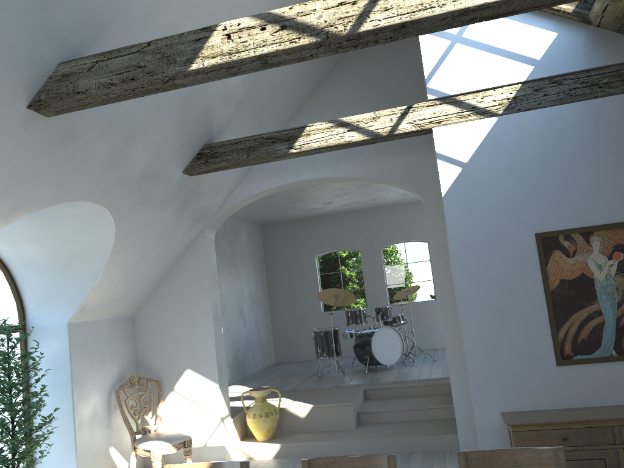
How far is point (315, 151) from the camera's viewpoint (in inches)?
194

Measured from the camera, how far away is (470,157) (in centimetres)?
450

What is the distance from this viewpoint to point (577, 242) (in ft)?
13.9

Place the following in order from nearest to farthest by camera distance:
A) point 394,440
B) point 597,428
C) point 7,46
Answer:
point 7,46, point 597,428, point 394,440

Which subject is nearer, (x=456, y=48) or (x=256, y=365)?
(x=456, y=48)

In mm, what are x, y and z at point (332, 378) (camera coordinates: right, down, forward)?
(315, 2232, 8334)

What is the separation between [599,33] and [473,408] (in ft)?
10.5

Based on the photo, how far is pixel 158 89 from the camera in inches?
126

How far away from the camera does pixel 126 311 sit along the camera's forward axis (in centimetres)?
629

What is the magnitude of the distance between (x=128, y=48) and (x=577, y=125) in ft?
11.2

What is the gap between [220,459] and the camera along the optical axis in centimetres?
611

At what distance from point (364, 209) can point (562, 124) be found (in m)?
6.85

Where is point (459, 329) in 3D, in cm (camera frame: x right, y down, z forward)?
(154, 100, 562)

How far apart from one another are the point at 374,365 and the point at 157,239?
4590mm

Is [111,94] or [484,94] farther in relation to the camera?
[484,94]

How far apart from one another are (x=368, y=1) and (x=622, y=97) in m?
2.62

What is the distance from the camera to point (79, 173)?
4.01 metres

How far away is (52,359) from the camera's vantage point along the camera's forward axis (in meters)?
5.40

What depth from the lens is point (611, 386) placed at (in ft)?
13.5

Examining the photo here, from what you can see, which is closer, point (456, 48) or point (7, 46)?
point (7, 46)

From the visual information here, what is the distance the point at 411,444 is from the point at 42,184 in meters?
4.49

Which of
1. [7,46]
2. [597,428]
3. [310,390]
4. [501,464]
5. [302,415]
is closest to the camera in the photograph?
[501,464]

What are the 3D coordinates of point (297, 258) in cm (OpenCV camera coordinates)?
(-32, 51, 1145)
